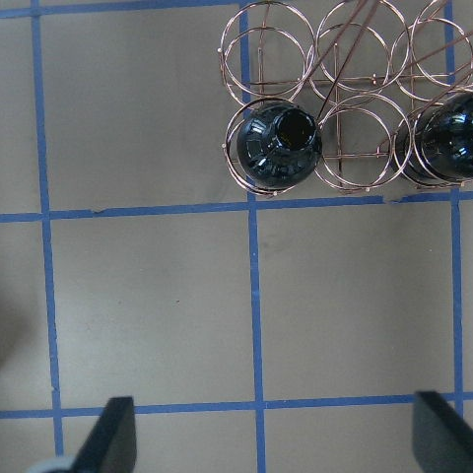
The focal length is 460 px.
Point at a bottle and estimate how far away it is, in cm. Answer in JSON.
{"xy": [279, 138], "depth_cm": 27.8}
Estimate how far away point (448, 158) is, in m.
0.377
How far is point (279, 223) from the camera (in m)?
0.536
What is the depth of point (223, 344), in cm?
54.3
